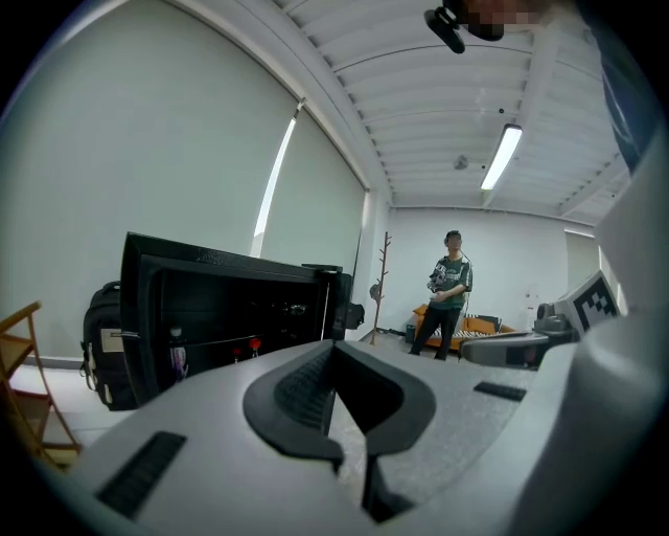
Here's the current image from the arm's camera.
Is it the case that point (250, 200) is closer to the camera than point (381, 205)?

Yes.

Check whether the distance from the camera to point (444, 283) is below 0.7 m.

No.

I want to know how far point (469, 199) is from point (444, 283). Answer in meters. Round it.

2.3

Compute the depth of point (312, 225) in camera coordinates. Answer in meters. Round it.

1.4

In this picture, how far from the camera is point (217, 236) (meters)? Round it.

0.8

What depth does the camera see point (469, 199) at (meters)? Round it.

2.4

